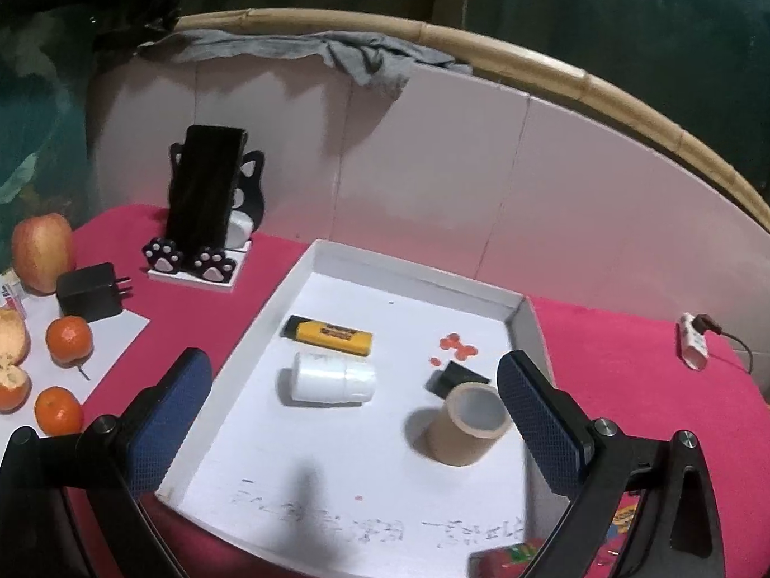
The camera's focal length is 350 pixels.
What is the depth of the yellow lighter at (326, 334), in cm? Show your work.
Physical size ≈ 7.6 cm
Endpoints: (284, 325), (370, 345)
Size in pixels = √((370 − 284)² + (345 − 325)²) = 88 px
Distance from the camera = focal length × physical size ÷ size in pixels = 350 × 7.6 ÷ 88 = 30.2 cm
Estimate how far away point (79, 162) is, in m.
0.35
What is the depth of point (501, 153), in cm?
34.9
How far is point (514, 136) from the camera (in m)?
0.34
